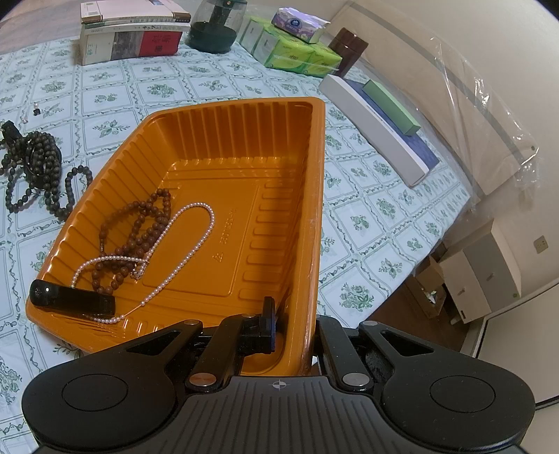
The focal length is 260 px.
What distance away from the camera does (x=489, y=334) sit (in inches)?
42.45

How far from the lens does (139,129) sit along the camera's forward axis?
0.243 metres

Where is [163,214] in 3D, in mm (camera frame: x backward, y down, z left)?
(-237, -27, 112)

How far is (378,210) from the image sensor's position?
43.3 cm

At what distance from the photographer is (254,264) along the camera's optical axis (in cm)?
20.1

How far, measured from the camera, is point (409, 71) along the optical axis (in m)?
1.154

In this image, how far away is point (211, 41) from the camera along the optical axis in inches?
18.33

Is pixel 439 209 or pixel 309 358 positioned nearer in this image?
pixel 309 358

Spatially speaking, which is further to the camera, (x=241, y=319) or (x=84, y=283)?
(x=84, y=283)

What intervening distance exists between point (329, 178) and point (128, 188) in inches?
11.88

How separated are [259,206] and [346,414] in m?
0.209

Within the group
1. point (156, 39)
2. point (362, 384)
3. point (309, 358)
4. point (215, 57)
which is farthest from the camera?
point (215, 57)

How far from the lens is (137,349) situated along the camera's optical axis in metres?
0.064

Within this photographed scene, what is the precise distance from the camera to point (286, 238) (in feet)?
0.687

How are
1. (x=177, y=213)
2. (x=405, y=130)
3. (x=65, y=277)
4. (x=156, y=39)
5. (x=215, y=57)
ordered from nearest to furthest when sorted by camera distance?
1. (x=65, y=277)
2. (x=177, y=213)
3. (x=156, y=39)
4. (x=215, y=57)
5. (x=405, y=130)

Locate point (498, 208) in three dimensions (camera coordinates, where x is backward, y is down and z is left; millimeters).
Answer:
(-1064, -186, -1218)

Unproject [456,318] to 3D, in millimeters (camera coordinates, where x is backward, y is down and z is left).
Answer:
(-1185, 433, -1002)

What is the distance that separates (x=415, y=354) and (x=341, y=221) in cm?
31.8

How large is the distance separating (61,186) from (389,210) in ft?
1.655

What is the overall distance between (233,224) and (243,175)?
6.8 centimetres

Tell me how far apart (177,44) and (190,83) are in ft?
0.528

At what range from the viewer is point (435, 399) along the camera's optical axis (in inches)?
1.63

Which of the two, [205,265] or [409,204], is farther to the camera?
[409,204]
